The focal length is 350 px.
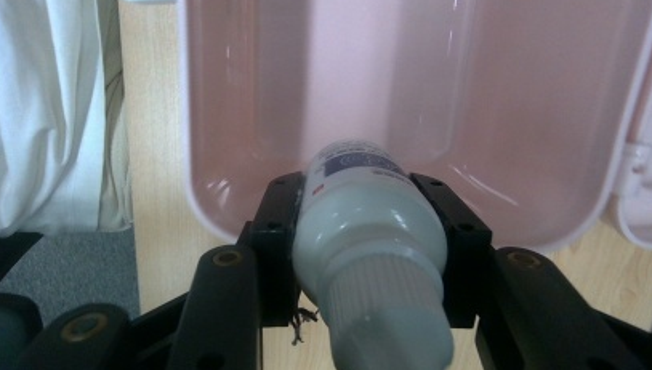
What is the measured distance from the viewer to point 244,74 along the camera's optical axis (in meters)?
0.224

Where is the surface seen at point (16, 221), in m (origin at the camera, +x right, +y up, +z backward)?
(-0.261, -0.031, -0.285)

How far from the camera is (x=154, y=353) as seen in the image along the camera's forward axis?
6.2cm

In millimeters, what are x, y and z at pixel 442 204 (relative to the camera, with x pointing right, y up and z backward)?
(29, -5, -88)

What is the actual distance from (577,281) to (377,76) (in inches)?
9.51

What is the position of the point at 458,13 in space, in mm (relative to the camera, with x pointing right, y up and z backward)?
(85, 110, -224)

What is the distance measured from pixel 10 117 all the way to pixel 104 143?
5.7cm

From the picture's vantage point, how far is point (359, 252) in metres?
0.064

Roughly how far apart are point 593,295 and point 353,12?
303 mm

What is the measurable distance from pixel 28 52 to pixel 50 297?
985 mm

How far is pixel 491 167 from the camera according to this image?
0.216 meters

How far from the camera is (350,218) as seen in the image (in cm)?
7.0

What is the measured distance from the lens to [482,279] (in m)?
0.077

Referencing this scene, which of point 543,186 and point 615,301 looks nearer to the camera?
point 543,186

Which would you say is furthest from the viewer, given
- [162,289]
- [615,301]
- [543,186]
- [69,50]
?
[615,301]

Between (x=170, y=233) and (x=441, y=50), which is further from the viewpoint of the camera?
(x=170, y=233)

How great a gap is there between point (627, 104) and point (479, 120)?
0.333 feet

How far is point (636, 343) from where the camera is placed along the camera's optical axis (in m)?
0.062

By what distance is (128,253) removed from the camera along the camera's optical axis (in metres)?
0.901

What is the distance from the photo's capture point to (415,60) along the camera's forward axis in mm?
231

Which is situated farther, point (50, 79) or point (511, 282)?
point (50, 79)

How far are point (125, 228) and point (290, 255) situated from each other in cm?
32.5

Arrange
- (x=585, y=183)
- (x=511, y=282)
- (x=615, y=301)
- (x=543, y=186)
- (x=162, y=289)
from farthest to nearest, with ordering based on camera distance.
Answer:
(x=615, y=301) > (x=162, y=289) > (x=543, y=186) > (x=585, y=183) > (x=511, y=282)
